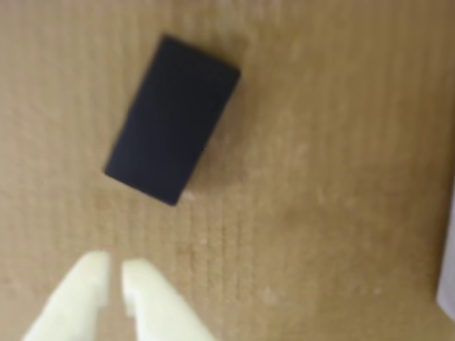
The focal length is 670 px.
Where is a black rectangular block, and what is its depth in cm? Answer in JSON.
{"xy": [167, 164], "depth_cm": 14.3}
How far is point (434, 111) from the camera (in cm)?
15.9
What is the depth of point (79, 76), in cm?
15.8
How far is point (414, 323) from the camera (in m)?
0.184
